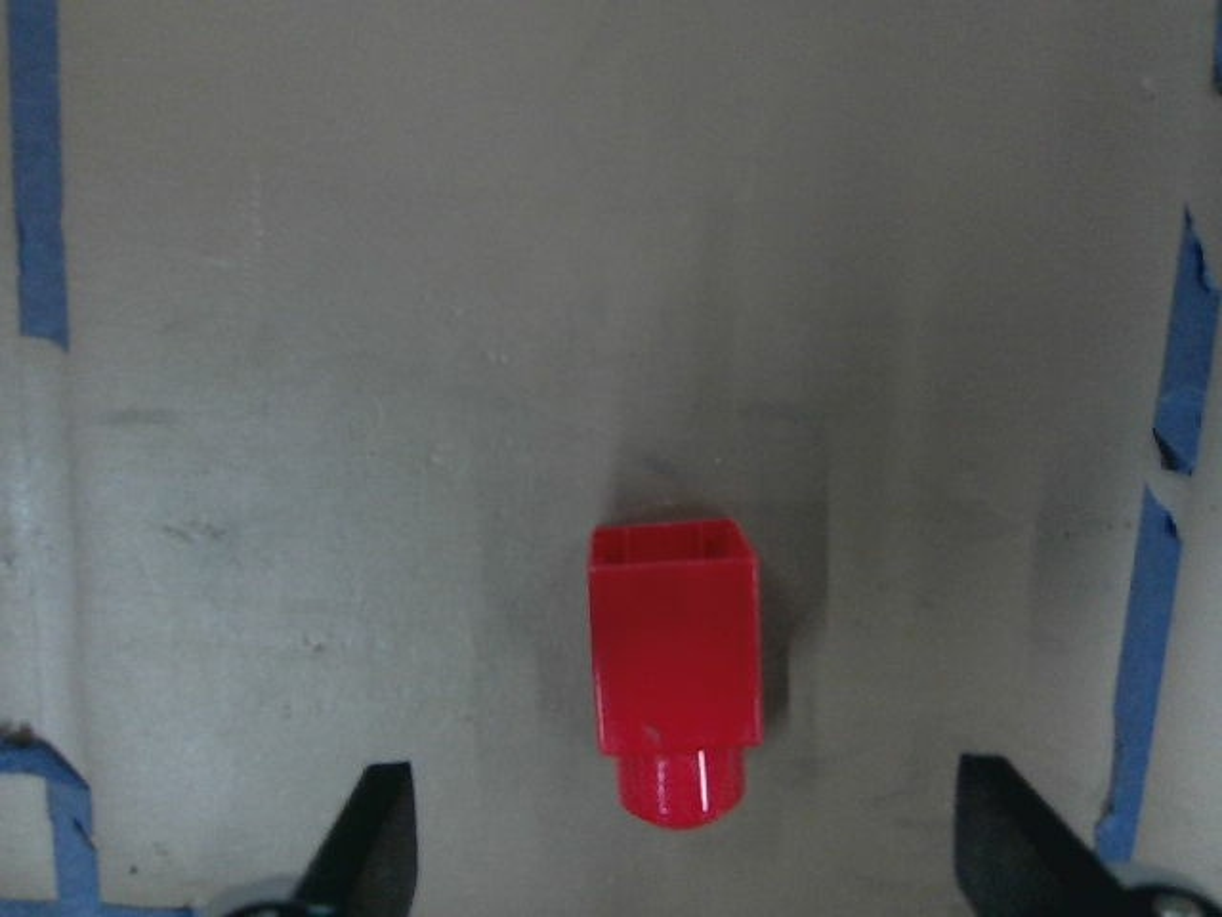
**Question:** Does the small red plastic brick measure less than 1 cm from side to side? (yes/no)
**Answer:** No.

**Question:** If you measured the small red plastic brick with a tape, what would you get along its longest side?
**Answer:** 5.9 cm.

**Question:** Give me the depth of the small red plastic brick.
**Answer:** 16.2 cm.

